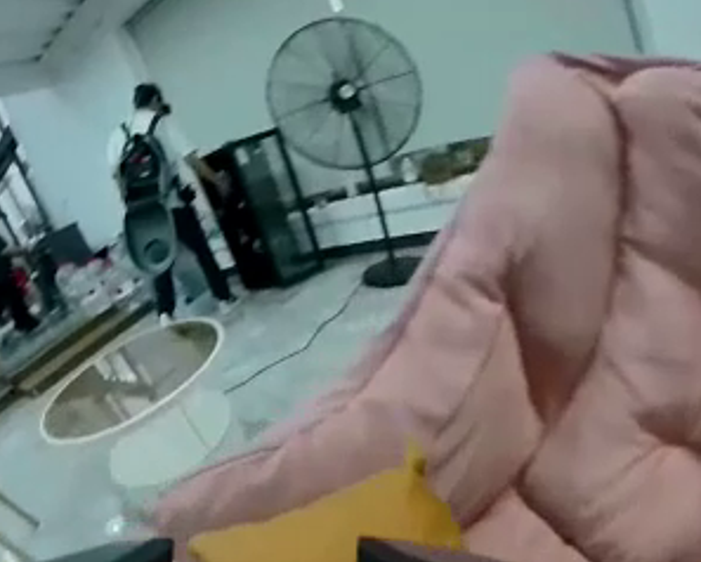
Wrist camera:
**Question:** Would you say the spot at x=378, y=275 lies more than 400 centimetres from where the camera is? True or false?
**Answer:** false

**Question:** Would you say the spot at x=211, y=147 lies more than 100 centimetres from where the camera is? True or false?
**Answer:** true

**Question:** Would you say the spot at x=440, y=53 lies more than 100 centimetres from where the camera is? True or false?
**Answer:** true

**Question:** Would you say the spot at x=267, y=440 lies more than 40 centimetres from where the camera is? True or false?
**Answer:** false

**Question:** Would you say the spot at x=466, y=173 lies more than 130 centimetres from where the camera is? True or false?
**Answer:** true

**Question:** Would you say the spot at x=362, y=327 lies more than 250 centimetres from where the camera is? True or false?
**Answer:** false

